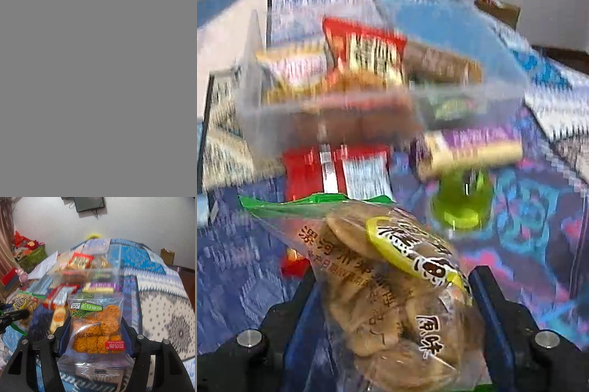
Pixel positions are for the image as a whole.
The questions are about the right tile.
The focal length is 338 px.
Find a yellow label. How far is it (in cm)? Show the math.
Position in the image: (414, 250)
Edges: (366, 221), (464, 280)
Span in the image = sqrt((464 - 366)**2 + (280 - 221)**2) = 114 px
True span ~ 3.8 cm
Depth = focal length * true span / span in the image = 338 * 3.8 / 114 = 11.3 cm
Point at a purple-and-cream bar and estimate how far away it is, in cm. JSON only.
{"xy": [471, 152], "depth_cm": 28.6}
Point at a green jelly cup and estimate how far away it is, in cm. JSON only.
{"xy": [463, 199], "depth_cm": 24.9}
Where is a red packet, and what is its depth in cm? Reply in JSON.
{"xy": [339, 174], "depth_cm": 24.8}
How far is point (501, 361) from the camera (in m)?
0.075
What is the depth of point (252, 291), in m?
0.204
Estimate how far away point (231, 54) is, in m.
0.380
